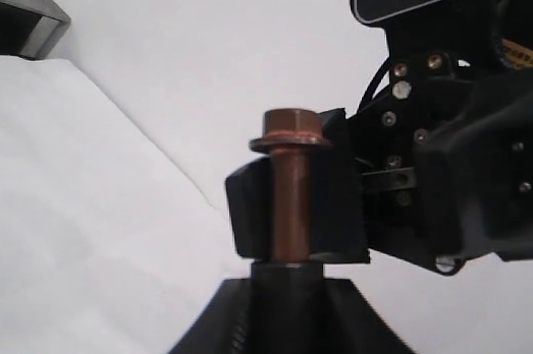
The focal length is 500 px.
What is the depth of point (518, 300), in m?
0.718
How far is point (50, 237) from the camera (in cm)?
47.0
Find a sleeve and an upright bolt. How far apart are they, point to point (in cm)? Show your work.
Sleeve: at (284, 348), depth ~ 10.1 cm
Upright bolt: at (286, 189), depth ~ 11.4 cm
Gap in the image plane ~ 3.2 cm
Depth gap = 11.4 - 10.1 = 1.3 cm
Distance = sqrt(gap in the image plane**2 + depth gap**2) = sqrt(3.2**2 + 1.3**2) = 3.5 cm
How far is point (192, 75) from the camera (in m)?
0.775
